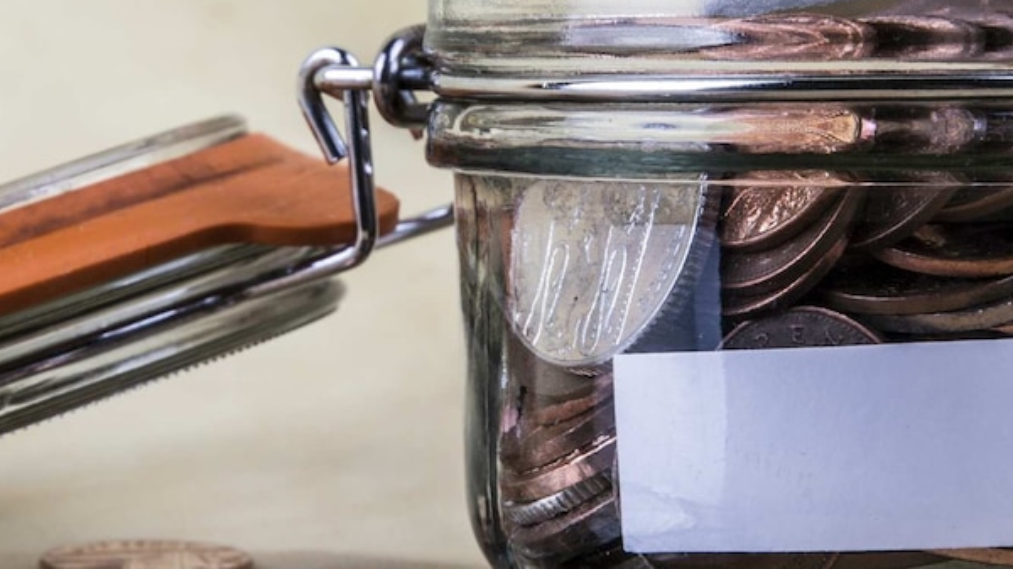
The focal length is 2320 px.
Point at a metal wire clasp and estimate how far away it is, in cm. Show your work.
Position in the image: (355, 137)
Edges: (352, 54), (379, 245)
Size in the image = √((379 − 352)² + (245 − 54)²) = 193 px
True size ≈ 2.0 cm
Distance from the camera = focal length × true size / size in the image = 2320 × 2.0 / 193 = 24.0 cm
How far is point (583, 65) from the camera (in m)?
0.207
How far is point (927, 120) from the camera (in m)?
0.198
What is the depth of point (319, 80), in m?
0.236
